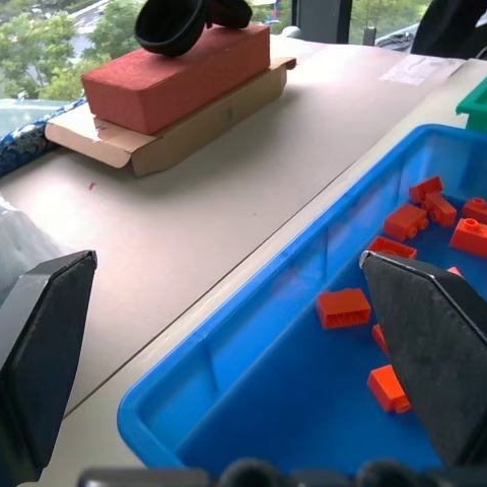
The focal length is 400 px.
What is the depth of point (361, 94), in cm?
53.8
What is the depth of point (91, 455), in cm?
22.4
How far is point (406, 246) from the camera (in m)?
0.304
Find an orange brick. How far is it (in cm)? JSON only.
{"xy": [478, 238], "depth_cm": 28.2}
